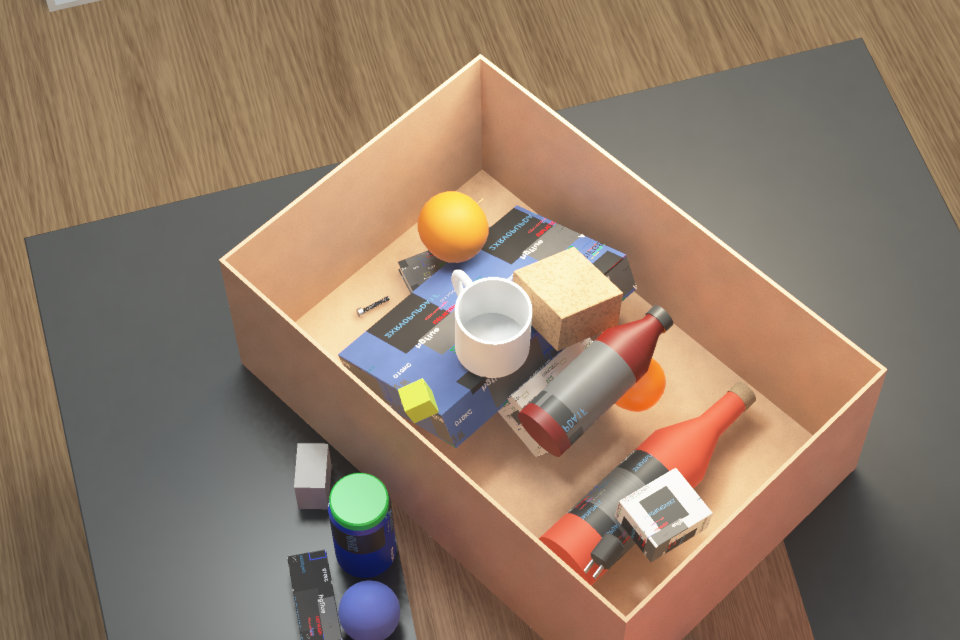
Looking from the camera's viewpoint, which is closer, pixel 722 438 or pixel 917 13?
pixel 722 438

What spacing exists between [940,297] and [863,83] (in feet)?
1.083

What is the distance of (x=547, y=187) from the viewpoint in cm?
240.1

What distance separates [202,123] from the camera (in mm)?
3382

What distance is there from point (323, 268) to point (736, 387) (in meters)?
0.500

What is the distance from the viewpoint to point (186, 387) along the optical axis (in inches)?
92.44

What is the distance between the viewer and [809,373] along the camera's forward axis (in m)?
2.215

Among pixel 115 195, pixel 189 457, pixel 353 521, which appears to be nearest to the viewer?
pixel 353 521

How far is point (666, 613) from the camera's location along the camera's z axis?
2047mm

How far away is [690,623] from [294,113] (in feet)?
4.943

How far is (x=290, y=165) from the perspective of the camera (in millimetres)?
3334

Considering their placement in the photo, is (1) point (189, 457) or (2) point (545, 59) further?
(2) point (545, 59)

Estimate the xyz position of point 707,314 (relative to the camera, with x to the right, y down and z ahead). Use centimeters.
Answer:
(26.1, -0.6, 230.4)

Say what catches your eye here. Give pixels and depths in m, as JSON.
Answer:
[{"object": "bottle", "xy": [636, 473], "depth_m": 2.193}]

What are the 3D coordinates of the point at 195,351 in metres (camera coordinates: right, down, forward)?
(-0.336, 0.037, 2.374)

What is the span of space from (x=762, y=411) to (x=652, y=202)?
28.5 cm

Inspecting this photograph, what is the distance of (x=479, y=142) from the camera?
96.52 inches

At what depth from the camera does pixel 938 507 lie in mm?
2256
